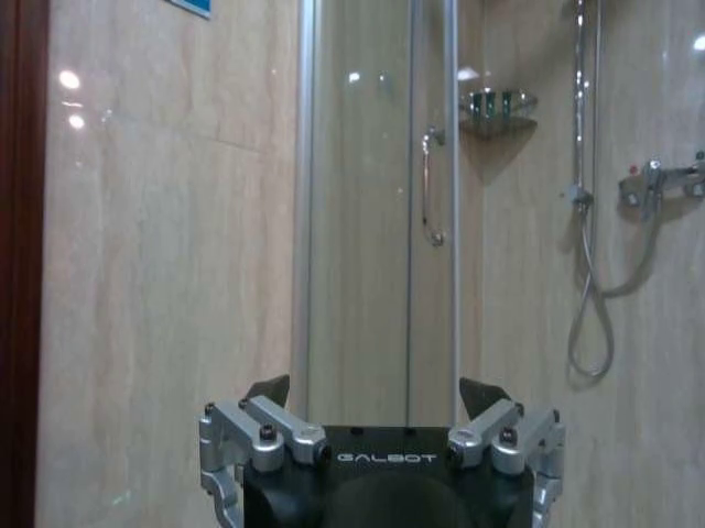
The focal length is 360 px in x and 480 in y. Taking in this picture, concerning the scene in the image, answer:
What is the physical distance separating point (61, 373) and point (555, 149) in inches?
55.51

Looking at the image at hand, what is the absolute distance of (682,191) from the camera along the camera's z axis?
0.982m

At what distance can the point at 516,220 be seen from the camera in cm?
132.0

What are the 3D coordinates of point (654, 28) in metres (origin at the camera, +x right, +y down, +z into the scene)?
(0.863, -0.532, 1.049)

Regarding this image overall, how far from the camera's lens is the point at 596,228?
3.712ft

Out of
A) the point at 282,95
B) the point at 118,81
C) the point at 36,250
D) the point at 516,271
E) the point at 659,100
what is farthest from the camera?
the point at 516,271

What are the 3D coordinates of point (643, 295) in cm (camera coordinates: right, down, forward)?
(82.3, 5.1, 103.7)

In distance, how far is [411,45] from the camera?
25.67 inches

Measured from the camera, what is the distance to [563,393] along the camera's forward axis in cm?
117.0

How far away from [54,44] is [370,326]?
68.0cm

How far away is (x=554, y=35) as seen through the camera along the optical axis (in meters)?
1.243

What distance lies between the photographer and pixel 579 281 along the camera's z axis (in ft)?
3.794

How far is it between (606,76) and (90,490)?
1.550 m

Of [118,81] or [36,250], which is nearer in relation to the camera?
[36,250]

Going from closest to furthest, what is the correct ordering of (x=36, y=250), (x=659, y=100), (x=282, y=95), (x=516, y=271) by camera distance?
1. (x=36, y=250)
2. (x=282, y=95)
3. (x=659, y=100)
4. (x=516, y=271)

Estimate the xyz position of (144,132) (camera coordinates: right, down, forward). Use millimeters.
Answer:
(-419, -206, 709)

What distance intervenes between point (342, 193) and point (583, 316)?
0.858 metres

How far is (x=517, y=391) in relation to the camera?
4.176 feet

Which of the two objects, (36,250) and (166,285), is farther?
(166,285)

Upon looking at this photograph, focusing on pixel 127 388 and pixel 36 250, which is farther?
pixel 127 388

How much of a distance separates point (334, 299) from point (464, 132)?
79.0 cm

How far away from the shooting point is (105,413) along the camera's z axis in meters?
0.666

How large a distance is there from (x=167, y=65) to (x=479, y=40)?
1.173 metres
